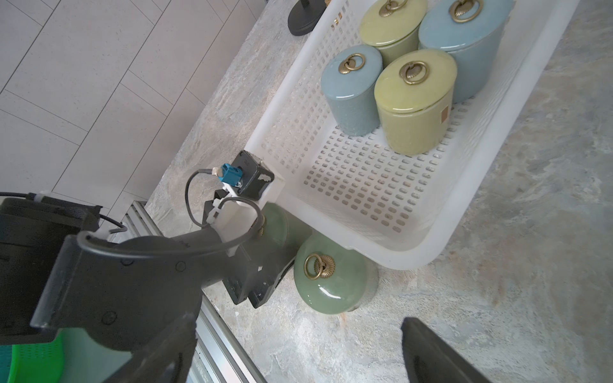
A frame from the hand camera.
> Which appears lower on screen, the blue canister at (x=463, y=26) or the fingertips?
In the 2D image, the fingertips appear lower than the blue canister at (x=463, y=26).
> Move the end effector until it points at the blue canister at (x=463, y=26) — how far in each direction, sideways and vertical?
Translate 17.0 cm to the right and 14.0 cm up.
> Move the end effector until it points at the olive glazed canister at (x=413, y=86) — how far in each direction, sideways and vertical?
Translate 12.2 cm to the right and 8.8 cm up.
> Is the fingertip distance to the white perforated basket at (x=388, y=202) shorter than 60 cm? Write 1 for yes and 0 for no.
1
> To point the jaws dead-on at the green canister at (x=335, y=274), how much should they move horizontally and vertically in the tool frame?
The alignment correction needed for the green canister at (x=335, y=274) in gripper coordinates is 3.6 cm to the right and 6.7 cm down.
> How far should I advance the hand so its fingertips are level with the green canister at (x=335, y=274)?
9.8 cm in the pointing direction.
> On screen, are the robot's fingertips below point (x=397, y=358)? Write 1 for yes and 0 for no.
0.
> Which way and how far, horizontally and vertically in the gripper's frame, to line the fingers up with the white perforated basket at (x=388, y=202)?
To line the gripper up with the white perforated basket at (x=388, y=202) in its own frame, it should move 12.4 cm to the right and 4.8 cm down.
